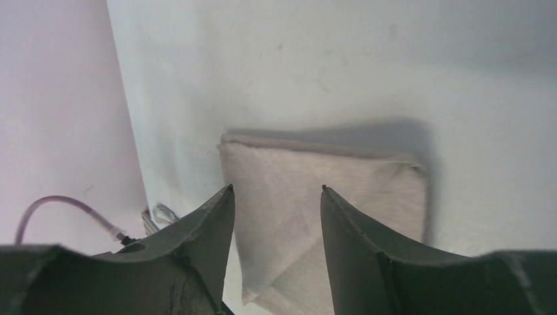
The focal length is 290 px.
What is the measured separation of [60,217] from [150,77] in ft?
1.554

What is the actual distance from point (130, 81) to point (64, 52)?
16.6 centimetres

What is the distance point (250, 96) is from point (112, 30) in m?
0.548

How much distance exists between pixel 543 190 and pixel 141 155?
71.5 cm

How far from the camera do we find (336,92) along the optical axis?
0.736 ft

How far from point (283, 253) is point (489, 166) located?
0.225 metres

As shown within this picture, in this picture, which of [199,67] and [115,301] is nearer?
[115,301]

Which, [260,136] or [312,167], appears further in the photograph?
[260,136]

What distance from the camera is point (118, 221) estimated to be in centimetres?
81.3

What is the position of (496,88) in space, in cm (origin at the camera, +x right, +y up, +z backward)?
(11.5, 3.7, -14.9)

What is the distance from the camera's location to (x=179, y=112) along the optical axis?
1.488 feet

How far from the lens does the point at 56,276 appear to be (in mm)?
33

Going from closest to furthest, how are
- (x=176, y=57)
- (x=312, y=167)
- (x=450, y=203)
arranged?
(x=450, y=203), (x=312, y=167), (x=176, y=57)

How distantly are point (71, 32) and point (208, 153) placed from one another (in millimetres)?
475

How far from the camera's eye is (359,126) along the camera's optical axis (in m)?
0.217

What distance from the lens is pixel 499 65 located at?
14.5cm

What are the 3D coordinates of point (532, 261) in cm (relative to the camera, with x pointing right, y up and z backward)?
(2.9, -1.2, -3.2)

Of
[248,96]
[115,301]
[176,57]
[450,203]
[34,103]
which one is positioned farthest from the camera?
[34,103]

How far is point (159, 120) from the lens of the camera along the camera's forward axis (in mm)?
530

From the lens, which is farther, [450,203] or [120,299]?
[450,203]

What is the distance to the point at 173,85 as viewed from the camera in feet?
1.453

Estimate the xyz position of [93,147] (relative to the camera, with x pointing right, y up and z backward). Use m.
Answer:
(-0.463, 0.024, -0.709)

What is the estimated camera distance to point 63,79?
2.053 feet
